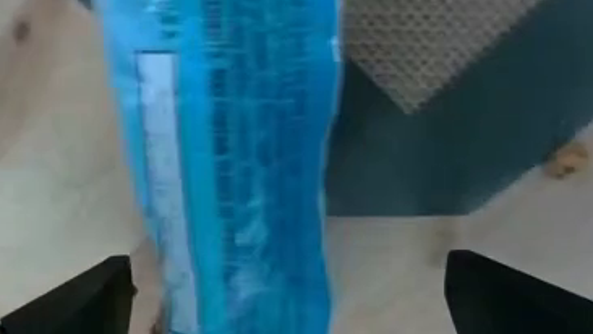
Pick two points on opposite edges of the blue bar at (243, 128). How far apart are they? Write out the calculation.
Real size: about 3.1 cm
Endpoints: (125, 141), (334, 119)
Size in the image = sqrt((334 - 125)^2 + (141 - 119)^2) = 210 px
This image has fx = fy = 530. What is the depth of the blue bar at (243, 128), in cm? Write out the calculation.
Distance = focal length * real size / size in the image = 530 * 3.1 / 210 = 7.8 cm
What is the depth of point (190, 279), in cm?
8.5
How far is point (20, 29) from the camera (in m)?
0.100
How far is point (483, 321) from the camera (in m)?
0.092
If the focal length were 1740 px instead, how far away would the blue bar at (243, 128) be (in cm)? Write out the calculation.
Distance = focal length * real size / size in the image = 1740 * 3.1 / 210 = 25.7 cm
